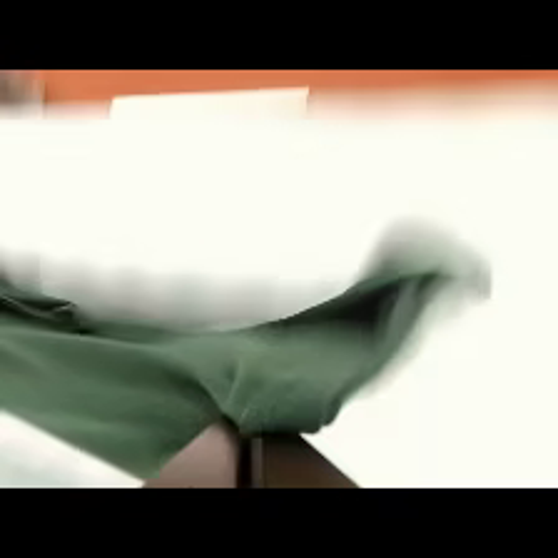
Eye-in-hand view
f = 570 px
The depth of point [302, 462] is 14.5 cm.
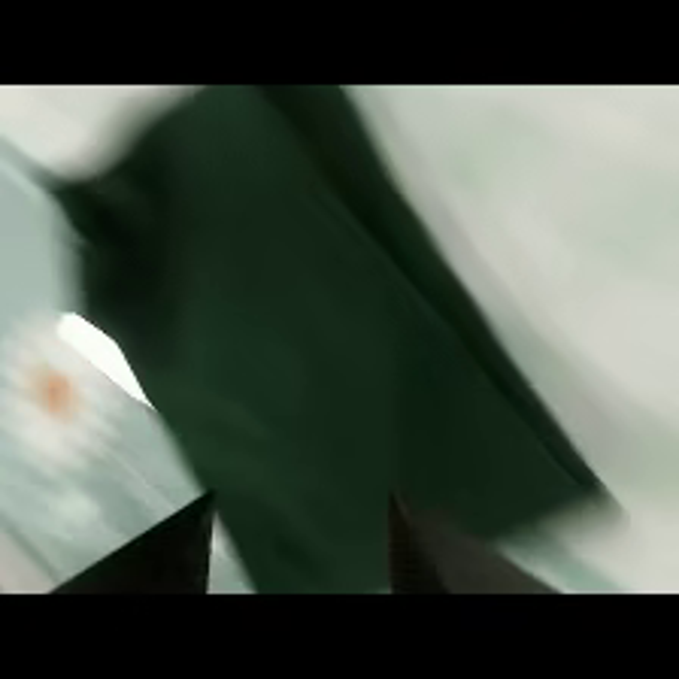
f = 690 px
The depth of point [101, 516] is 48.6 cm.
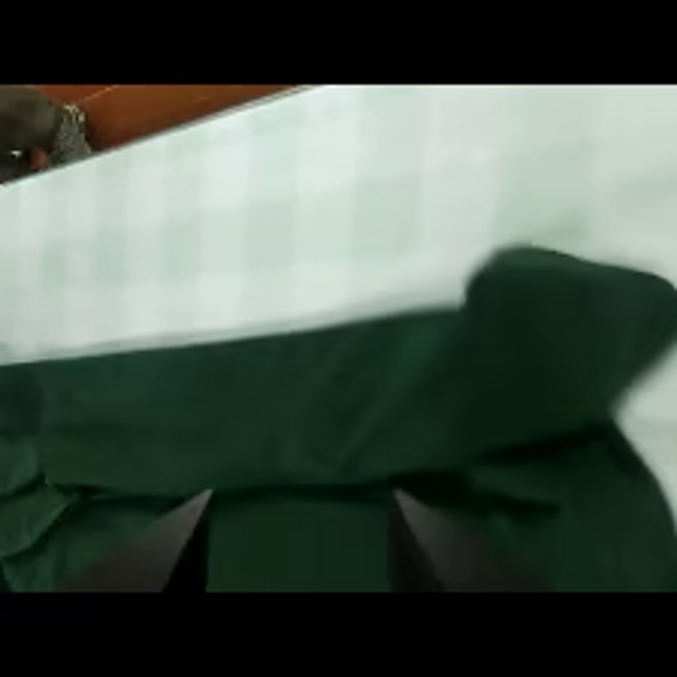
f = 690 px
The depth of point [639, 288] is 25.9 cm.
